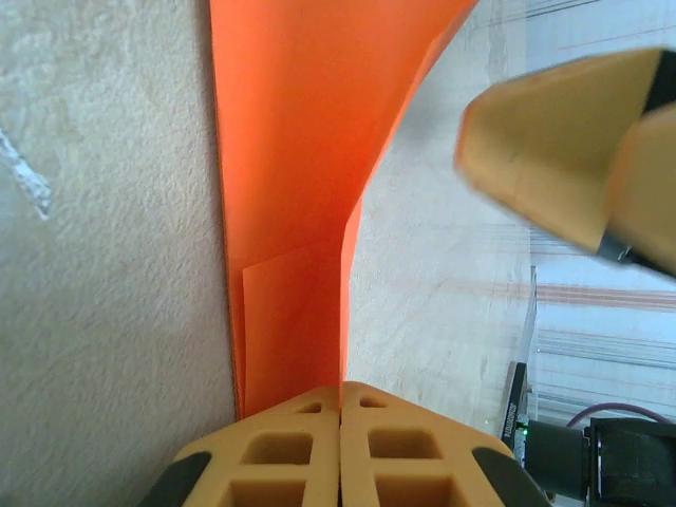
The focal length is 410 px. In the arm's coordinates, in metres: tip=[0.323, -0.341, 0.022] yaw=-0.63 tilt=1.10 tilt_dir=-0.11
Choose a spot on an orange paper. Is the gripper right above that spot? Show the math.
Orange paper: at (318, 76)
Going straight down, the gripper lands at: (295, 391)
Error right in the image ≈ -0.004 m
Error up in the image ≈ 0.074 m
Image right, in the arm's axes = (cos(yaw), sin(yaw)) = (cos(-0.63), sin(-0.63)) = (0.808, -0.589)
Image up, in the arm's axes = (-sin(yaw), cos(yaw)) = (0.589, 0.808)
Move = error right × image right + error up × image up = -0.004 × (0.808, -0.589) + 0.074 × (0.589, 0.808) = (0.040, 0.062) m
New position = tip + move = (0.323, -0.341) + (0.040, 0.062) = (0.363, -0.279) m
Distance to move = √(0.040² + 0.062²) = 0.074 m
Lined up (within 0.02 m)? 0.074 ≥ 0.02, so no
